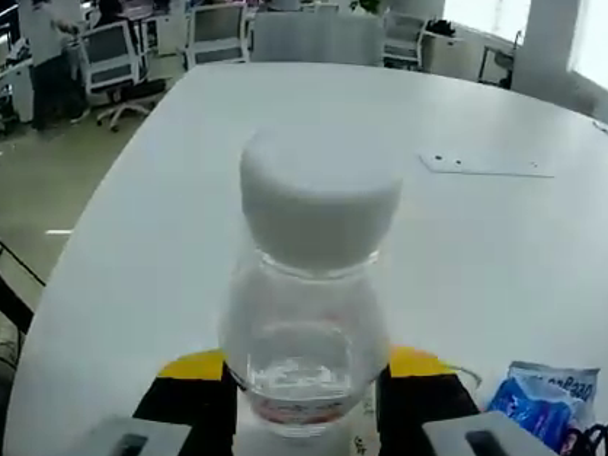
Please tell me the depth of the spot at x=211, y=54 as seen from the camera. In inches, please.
Roughly 77.8 inches

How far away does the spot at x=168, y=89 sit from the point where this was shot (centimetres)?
Roughly 277.0 centimetres

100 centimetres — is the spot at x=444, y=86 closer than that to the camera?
Yep

